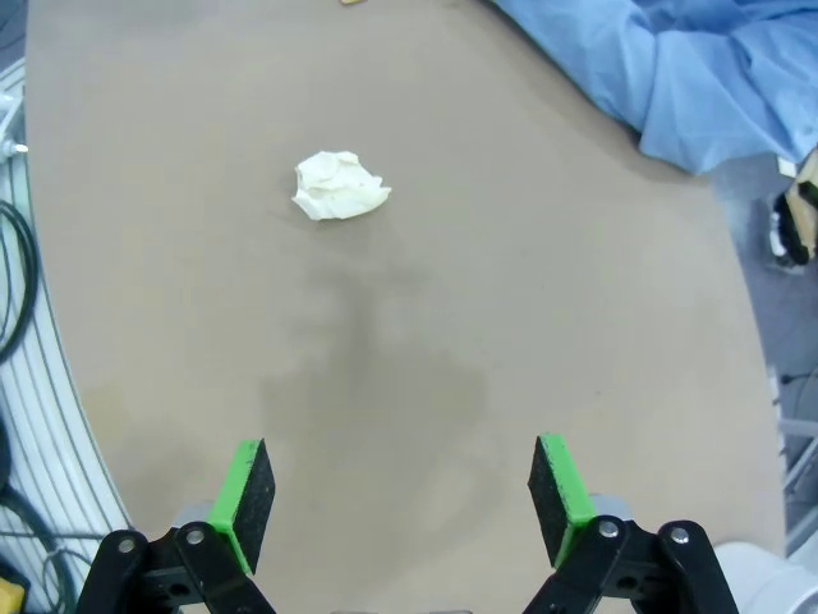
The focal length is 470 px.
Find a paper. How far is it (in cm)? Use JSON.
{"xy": [336, 188], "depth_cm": 31.9}
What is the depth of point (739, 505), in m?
0.37
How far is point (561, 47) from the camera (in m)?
0.32
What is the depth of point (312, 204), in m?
0.31
